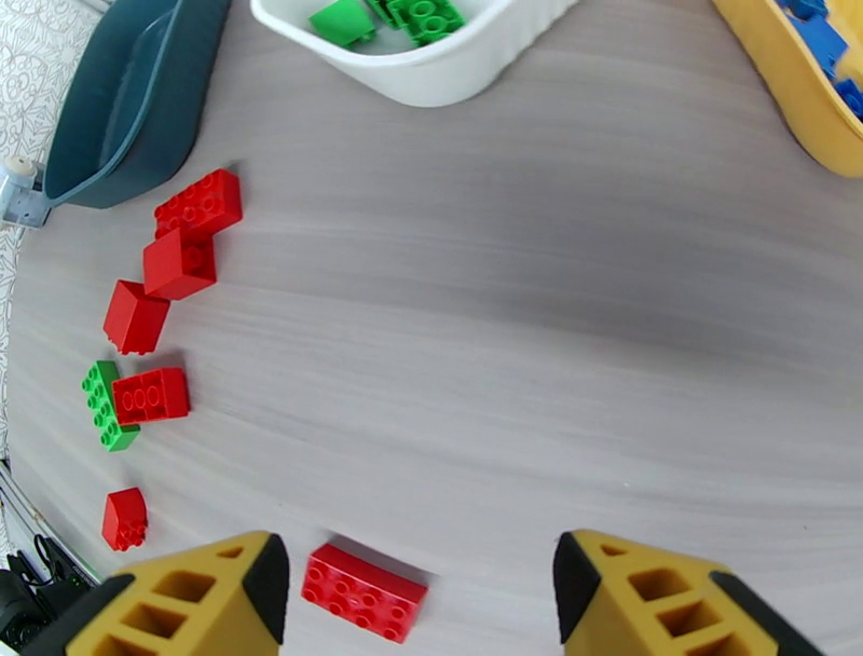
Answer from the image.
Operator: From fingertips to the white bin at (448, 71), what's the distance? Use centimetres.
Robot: 18.8 cm
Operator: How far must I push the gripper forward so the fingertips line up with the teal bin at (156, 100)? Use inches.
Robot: 8.0 in
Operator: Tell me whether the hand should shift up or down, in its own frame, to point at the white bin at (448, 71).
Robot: Up
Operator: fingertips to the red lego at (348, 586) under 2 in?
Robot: No
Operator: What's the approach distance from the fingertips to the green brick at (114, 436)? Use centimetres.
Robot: 14.1 cm
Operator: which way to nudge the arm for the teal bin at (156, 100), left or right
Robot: Left
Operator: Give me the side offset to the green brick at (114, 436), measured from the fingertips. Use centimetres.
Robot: Left: 23.0 cm
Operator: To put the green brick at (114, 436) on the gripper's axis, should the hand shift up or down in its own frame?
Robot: Down
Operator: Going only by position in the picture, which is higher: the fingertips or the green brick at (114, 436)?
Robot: The green brick at (114, 436)
